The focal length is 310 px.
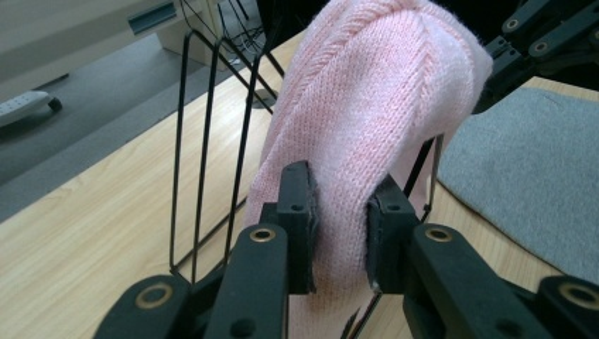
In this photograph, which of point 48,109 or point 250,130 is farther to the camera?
point 48,109

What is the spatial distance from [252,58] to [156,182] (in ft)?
4.93

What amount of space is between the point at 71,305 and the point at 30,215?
0.441ft

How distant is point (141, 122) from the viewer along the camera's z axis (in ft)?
4.54

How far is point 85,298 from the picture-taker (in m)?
0.26

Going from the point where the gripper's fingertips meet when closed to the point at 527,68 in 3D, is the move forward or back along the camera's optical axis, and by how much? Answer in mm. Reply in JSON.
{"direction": "forward", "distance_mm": 47}

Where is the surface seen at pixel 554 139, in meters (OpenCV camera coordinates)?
(0.283, -0.034, 0.338)

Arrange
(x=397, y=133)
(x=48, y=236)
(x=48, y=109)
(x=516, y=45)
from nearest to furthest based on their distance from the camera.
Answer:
(x=397, y=133) → (x=516, y=45) → (x=48, y=236) → (x=48, y=109)

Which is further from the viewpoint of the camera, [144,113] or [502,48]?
[144,113]

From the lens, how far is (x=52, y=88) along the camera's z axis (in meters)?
1.62

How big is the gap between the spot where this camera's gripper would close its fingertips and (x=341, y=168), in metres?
0.03

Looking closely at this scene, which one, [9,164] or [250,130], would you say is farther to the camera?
[9,164]

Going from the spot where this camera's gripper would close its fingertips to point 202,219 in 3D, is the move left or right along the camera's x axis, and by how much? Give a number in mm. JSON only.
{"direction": "left", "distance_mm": 106}

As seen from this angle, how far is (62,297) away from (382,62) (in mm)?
319

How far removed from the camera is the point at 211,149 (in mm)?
374

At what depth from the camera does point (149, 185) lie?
1.121ft

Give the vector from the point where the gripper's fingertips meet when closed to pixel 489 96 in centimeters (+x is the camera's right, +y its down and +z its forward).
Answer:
(9.9, -4.9, 6.1)

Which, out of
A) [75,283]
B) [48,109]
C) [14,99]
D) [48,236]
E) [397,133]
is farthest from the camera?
[48,109]

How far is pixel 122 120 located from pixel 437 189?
4.816 ft

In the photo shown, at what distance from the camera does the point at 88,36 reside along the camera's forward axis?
110.3cm

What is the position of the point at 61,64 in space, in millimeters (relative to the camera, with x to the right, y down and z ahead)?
(-842, -372, 1072)

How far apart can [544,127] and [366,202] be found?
14.87 inches

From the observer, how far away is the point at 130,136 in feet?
4.34

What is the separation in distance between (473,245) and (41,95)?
5.990ft

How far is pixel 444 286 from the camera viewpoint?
5.5cm

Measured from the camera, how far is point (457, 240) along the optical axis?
67mm

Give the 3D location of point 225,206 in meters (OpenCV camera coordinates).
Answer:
(-0.077, 0.038, 0.315)
